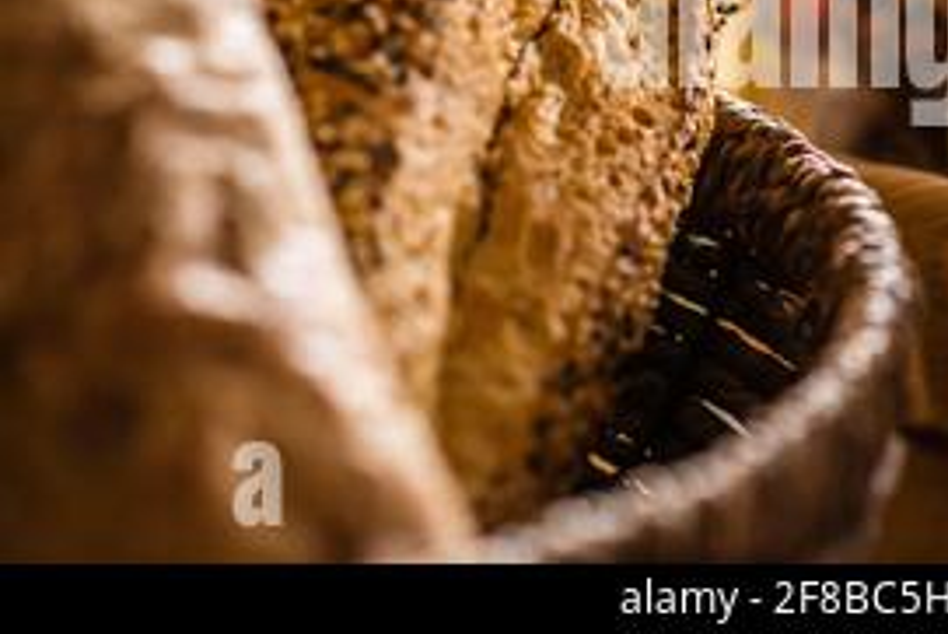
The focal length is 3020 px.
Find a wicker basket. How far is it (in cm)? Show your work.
Location: (753, 373)
Edge pixels: (673, 558), (841, 166)
Apparent size = sqrt((841 - 673)^2 + (558 - 166)^2) = 426 px
Actual size: about 8.3 cm
Distance from the camera = focal length * actual size / apparent size = 3020 * 8.3 / 426 = 58.8 cm
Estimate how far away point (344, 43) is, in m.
0.58
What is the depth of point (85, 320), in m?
0.48
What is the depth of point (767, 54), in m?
0.80
